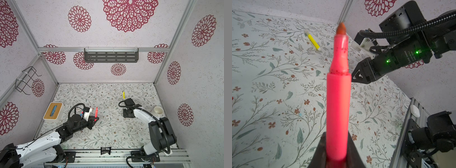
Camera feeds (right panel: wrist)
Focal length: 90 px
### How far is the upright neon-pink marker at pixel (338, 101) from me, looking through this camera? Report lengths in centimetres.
5.6 cm

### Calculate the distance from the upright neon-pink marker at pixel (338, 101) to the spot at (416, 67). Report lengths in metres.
0.679 m

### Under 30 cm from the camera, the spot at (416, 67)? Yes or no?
no

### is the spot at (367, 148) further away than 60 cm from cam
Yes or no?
no

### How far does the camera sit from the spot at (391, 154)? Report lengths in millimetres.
314 mm

